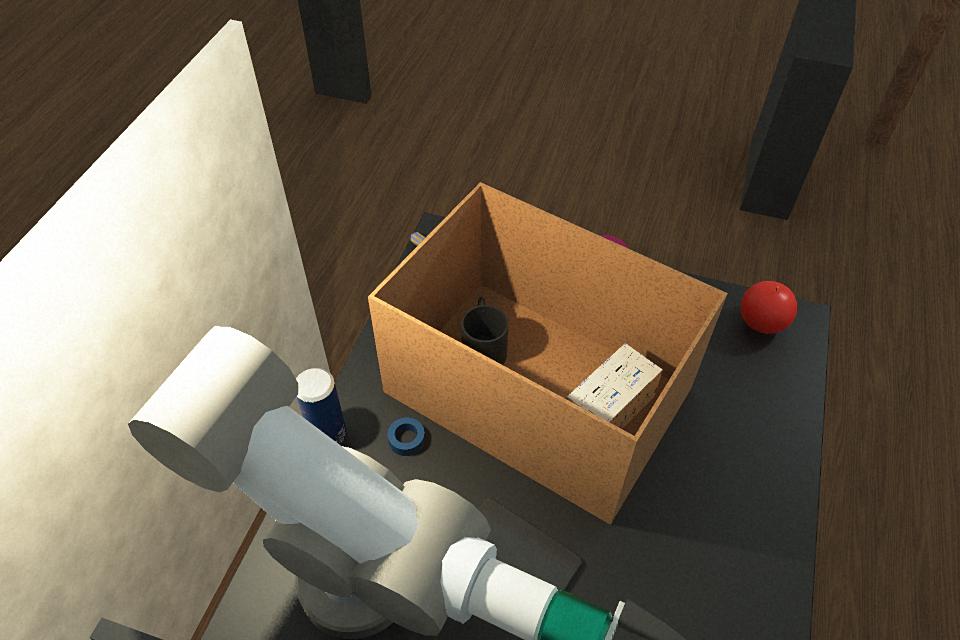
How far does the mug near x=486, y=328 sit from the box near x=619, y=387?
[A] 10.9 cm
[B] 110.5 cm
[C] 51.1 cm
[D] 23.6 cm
[D]

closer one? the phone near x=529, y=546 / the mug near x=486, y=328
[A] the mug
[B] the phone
[B]

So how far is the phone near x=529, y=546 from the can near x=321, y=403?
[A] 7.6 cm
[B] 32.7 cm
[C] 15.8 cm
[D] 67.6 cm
[B]

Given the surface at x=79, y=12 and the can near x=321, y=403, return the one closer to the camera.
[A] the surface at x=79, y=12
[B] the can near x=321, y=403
[B]

